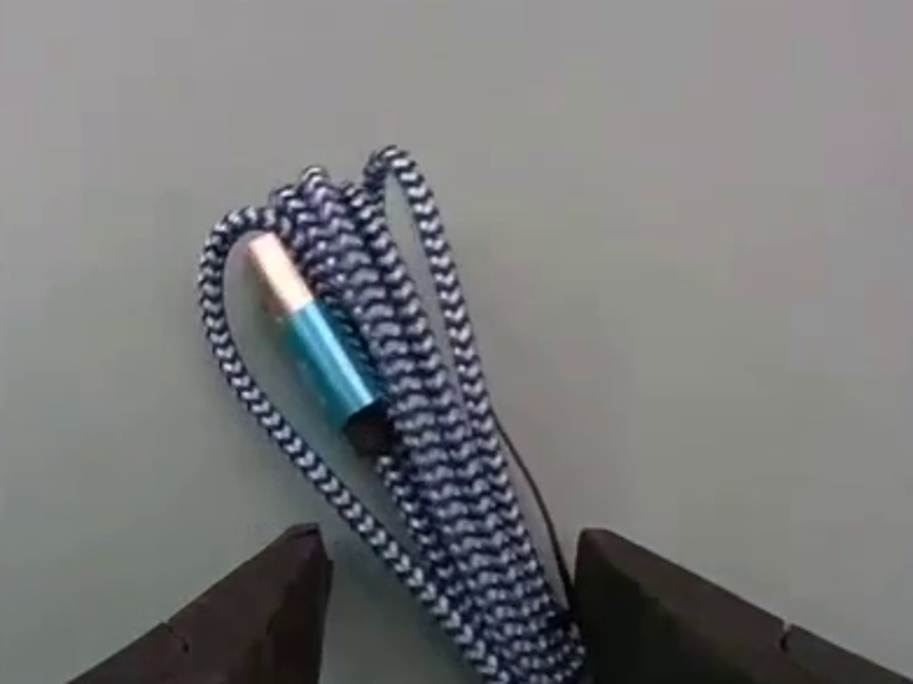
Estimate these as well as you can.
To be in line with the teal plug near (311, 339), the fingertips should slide two centimetres left.
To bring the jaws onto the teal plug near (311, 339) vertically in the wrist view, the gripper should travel three centimetres up.
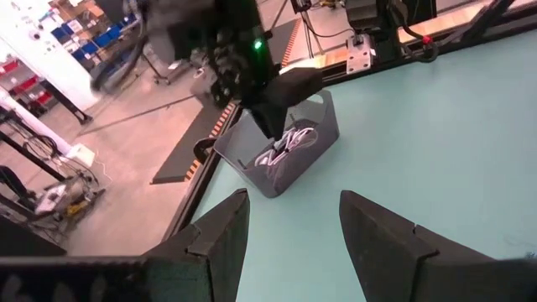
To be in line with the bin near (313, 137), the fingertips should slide six centimetres right.
